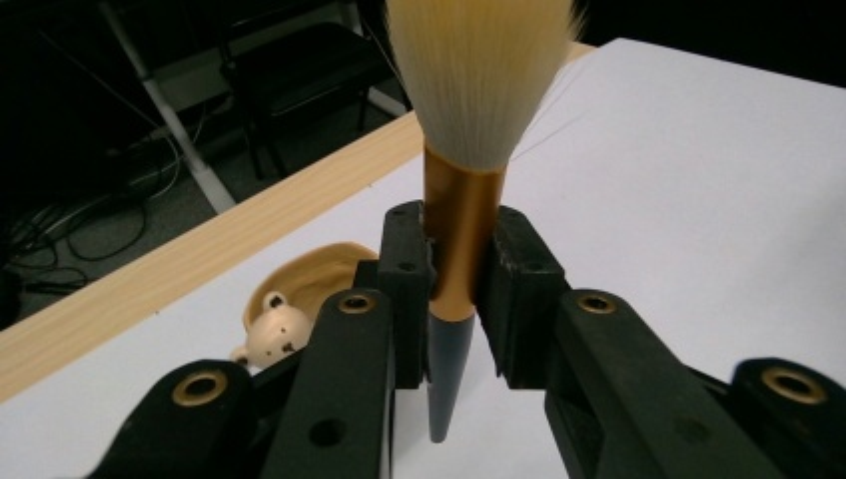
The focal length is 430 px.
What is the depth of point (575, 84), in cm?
47.8
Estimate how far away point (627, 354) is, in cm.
6.2
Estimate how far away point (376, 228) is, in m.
0.357
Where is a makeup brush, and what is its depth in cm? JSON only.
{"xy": [479, 48], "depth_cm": 6.4}
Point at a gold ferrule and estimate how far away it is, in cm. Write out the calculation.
Location: (461, 192)
Edges: (428, 234), (490, 236)
Apparent size = sqrt((490 - 428)^2 + (236 - 234)^2) = 62 px
Actual size ≈ 1.3 cm
Depth = focal length * actual size / apparent size = 430 * 1.3 / 62 = 9.0 cm
